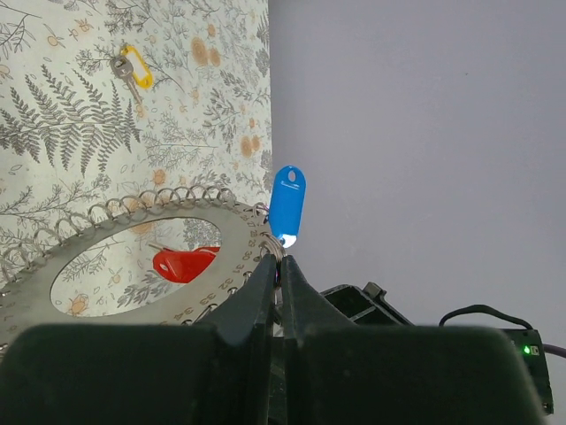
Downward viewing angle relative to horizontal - 23°
